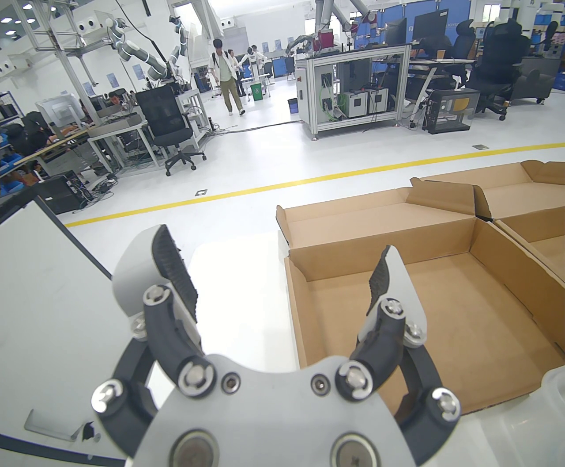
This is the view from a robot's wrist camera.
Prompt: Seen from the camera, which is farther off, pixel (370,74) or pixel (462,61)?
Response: pixel (370,74)

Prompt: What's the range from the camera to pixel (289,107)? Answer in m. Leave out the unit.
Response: 4.0

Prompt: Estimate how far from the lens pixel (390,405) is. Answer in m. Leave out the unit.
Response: 0.2

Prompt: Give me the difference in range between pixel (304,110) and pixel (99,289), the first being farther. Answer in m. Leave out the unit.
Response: 2.6

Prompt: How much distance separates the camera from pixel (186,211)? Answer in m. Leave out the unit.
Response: 2.1

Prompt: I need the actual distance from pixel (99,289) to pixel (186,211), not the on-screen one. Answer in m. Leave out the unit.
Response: 1.7

